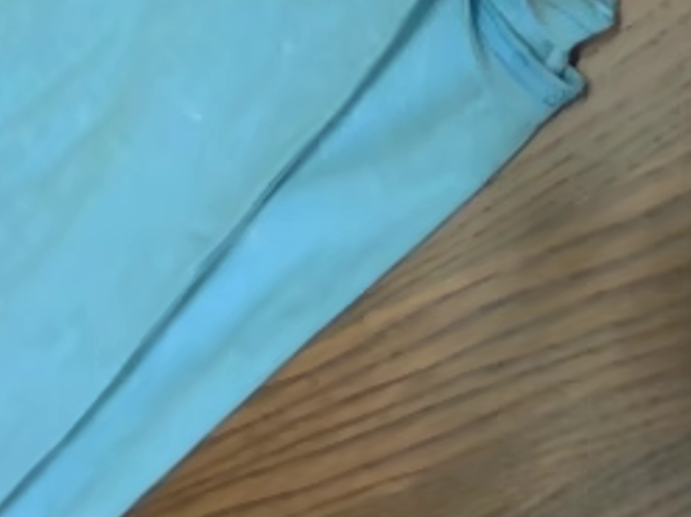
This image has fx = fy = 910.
measured depth of the spot at (485, 437): 297 mm.
the spot at (325, 71) observed depth: 296 mm.
camera range to the spot at (435, 222): 291 mm.
camera range to the spot at (521, 278): 286 mm.
measured depth of the spot at (54, 487): 355 mm.
